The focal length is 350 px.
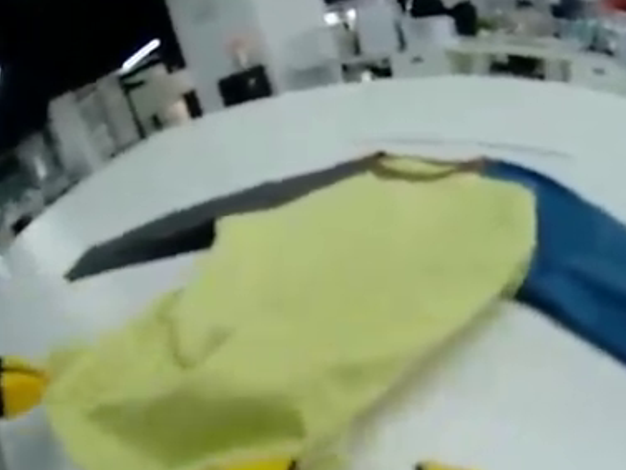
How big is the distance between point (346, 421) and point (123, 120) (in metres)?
6.539

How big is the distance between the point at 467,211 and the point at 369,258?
0.304 feet

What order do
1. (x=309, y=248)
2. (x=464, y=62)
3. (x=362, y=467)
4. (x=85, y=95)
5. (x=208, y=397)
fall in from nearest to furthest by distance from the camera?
1. (x=362, y=467)
2. (x=208, y=397)
3. (x=309, y=248)
4. (x=464, y=62)
5. (x=85, y=95)

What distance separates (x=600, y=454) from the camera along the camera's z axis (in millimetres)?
90

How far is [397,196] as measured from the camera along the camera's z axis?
0.318 meters

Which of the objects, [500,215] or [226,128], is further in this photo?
[226,128]

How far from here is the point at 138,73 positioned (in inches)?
201.18

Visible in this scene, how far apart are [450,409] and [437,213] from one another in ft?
0.561

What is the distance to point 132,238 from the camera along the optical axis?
1.484 feet

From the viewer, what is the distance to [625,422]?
0.095 m

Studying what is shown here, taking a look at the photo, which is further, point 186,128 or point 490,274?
point 186,128

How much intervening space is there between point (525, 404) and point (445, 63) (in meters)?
2.339

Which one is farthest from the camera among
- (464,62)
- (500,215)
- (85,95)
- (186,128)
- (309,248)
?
(85,95)

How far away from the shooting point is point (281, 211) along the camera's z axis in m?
0.356

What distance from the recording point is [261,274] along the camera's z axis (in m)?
0.265

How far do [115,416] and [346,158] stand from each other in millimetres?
390

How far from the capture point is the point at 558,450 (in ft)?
0.331

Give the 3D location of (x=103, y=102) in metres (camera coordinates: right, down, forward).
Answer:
(-3.621, -2.467, 4.986)

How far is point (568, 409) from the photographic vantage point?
0.115m

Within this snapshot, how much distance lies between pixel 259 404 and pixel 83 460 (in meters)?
0.144

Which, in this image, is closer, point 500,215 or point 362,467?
point 362,467

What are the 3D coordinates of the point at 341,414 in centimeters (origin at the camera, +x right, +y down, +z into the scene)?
(1.2, 8.2, 14.4)

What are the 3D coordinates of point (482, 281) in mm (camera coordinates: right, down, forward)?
(101, 25, 190)
